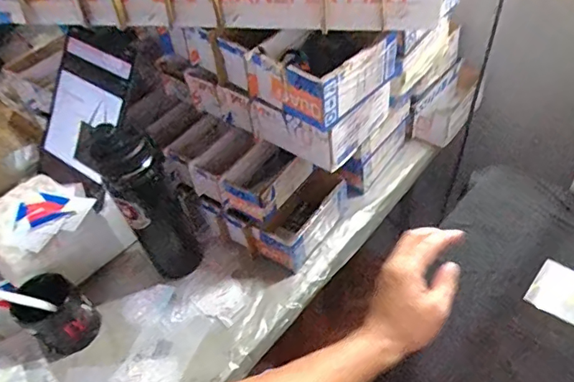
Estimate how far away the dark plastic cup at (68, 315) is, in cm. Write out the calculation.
Edge pixels: (27, 280), (84, 349)
Physical span ≈ 12.8 cm
Span in the image = √((84 − 27)² + (349 − 280)²) = 89 px
Focal length ≈ 490 px
Distance = focal length × physical span ÷ span in the image = 490 × 12.8 ÷ 89 = 70.5 cm
